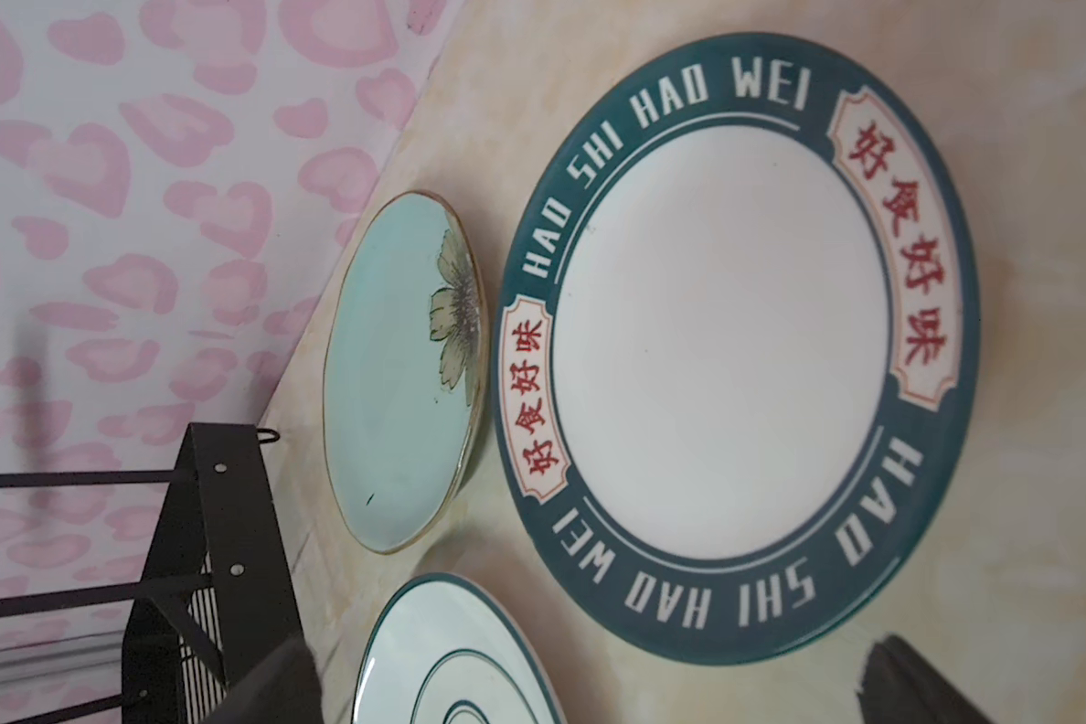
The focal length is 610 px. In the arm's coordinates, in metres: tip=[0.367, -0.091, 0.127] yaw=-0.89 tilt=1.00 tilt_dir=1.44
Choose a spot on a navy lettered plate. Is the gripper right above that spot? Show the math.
Navy lettered plate: at (739, 321)
Where the gripper would land: (866, 586)
Error right in the picture ≈ -0.052 m
Error up in the picture ≈ 0.078 m
Picture right, in the arm's axes = (cos(yaw), sin(yaw)) = (cos(-0.89), sin(-0.89)) = (0.629, -0.777)
Picture up, in the arm's axes = (-sin(yaw), cos(yaw)) = (0.777, 0.629)
Move = error right * picture right + error up * picture up = -0.052 * (0.629, -0.777) + 0.078 * (0.777, 0.629) = (0.028, 0.089) m
Target = tip + move = (0.367, -0.091) + (0.028, 0.089) = (0.395, -0.002) m
Length of the move = sqrt(0.028^2 + 0.089^2) = 0.093 m
Lined up (within 0.02 m)? 0.093 >= 0.02, so no
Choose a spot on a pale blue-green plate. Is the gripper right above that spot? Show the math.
Pale blue-green plate: at (403, 378)
Where the gripper would land: (866, 586)
Error right in the picture ≈ -0.295 m
Error up in the picture ≈ 0.076 m
Picture right, in the arm's axes = (cos(yaw), sin(yaw)) = (cos(-0.89), sin(-0.89)) = (0.629, -0.777)
Picture up, in the arm's axes = (-sin(yaw), cos(yaw)) = (0.777, 0.629)
Move = error right * picture right + error up * picture up = -0.295 * (0.629, -0.777) + 0.076 * (0.777, 0.629) = (-0.127, 0.277) m
Target = tip + move = (0.367, -0.091) + (-0.127, 0.277) = (0.240, 0.186) m
Length of the move = sqrt((-0.127)^2 + 0.277^2) = 0.305 m
Lined up (within 0.02 m)? 0.305 >= 0.02, so no
